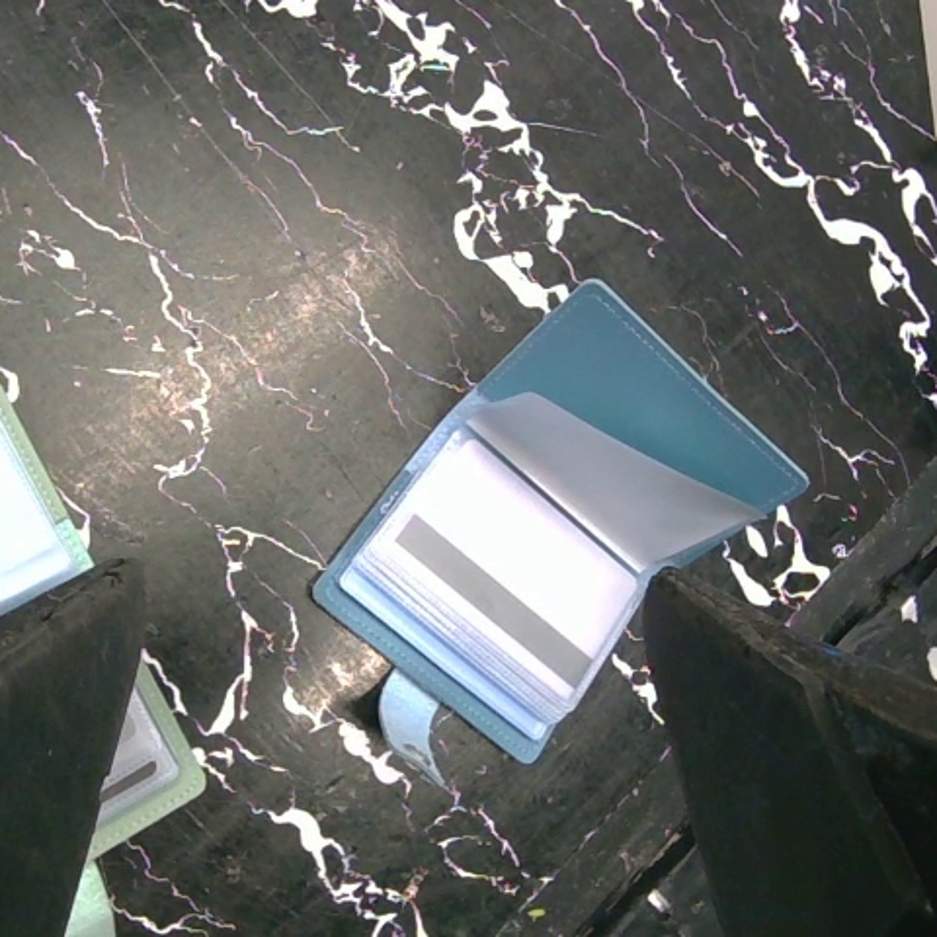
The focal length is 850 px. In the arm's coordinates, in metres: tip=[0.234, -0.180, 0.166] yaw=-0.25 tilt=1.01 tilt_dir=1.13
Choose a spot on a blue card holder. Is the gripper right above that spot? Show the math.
Blue card holder: pixel (658, 430)
Going straight down, the gripper lands at: (273, 573)
Error right in the image ≈ 0.123 m
Error up in the image ≈ 0.049 m
Image right, in the arm's axes = (cos(yaw), sin(yaw)) = (cos(-0.25), sin(-0.25)) = (0.969, -0.247)
Image up, in the arm's axes = (-sin(yaw), cos(yaw)) = (0.247, 0.969)
Move = error right · image right + error up · image up = 0.123 · (0.969, -0.247) + 0.049 · (0.247, 0.969) = (0.131, 0.017) m
Goal = tip + move = (0.234, -0.180) + (0.131, 0.017) = (0.365, -0.163) m
Distance to move = √(0.131² + 0.017²) = 0.132 m
Lined up (within 0.02 m)? 0.132 ≥ 0.02, so no
